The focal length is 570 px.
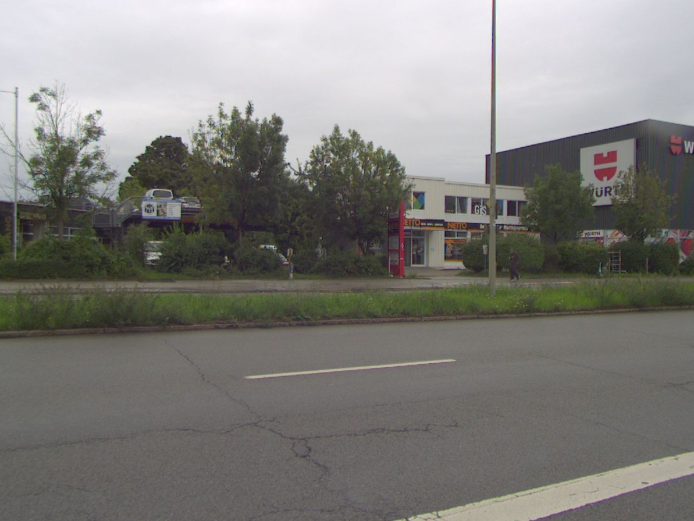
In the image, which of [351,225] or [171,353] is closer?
[171,353]

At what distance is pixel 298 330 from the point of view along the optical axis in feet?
33.7

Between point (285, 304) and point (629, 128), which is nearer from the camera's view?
point (285, 304)

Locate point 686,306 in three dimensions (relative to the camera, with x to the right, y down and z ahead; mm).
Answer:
(9247, 1195, 16669)

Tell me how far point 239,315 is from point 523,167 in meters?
56.3

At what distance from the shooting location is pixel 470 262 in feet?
139

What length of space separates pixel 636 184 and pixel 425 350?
42.5 m

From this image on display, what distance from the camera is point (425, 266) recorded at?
2093 inches

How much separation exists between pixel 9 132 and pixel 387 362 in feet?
80.3

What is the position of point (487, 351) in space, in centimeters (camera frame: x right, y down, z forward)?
(208, 132, 887)

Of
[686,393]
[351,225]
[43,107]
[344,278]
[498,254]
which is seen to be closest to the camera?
[686,393]

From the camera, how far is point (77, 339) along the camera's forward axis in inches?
337

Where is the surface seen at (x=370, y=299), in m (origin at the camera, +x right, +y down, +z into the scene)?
(0.48, 0.79, 12.28)

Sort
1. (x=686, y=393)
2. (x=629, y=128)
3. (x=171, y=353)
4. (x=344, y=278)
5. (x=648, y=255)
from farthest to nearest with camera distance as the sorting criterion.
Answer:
(x=629, y=128) > (x=648, y=255) > (x=344, y=278) > (x=171, y=353) > (x=686, y=393)

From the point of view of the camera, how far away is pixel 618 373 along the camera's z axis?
7.64m

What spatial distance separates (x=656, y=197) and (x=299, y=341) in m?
42.5

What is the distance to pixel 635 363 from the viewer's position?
854cm

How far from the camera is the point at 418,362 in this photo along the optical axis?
25.4 feet

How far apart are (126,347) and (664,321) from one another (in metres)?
11.8

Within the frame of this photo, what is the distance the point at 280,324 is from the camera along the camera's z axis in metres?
10.5

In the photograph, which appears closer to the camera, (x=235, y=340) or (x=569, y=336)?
(x=235, y=340)

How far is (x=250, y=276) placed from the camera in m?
28.7

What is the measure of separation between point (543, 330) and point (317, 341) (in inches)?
192
